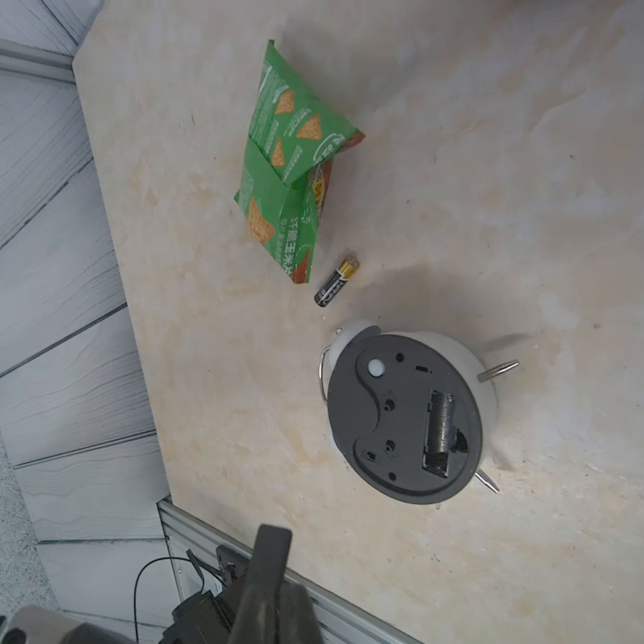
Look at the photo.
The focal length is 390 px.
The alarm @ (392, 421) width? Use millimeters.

roughly 116 mm

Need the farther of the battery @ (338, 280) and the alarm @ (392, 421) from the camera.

The battery is further.

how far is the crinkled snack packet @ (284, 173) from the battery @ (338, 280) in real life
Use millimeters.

Just about 94 mm.

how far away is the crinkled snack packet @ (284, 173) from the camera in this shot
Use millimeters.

Approximately 292 mm.

